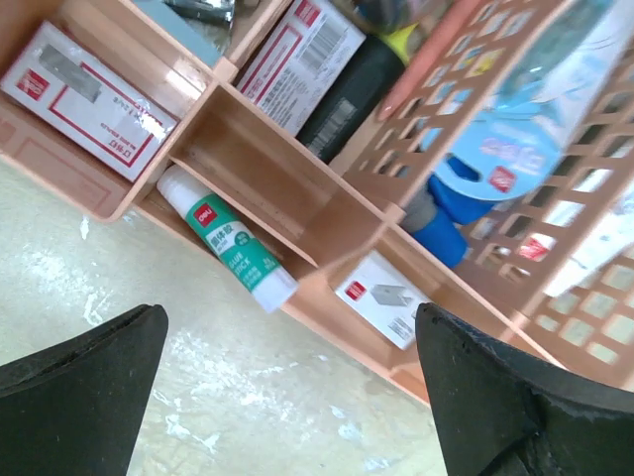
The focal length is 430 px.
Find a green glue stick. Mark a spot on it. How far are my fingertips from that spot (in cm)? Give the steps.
Where the fingertips would meet: pixel (288, 311), depth ≈ 14.8 cm
Green glue stick: pixel (206, 212), depth ≈ 19.3 cm
Forward = object depth − fingertip depth = 19.3 − 14.8 = 4.5 cm
Right of the fingertips ≈ -3.9 cm
Down from the fingertips ≈ -3.7 cm
Total distance = √(forward² + right² + down²) = √(4.5² + (-3.9)² + (-3.7)²) = 7.0 cm
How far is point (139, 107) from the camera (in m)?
0.211
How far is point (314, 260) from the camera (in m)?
0.191
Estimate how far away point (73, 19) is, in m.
0.202
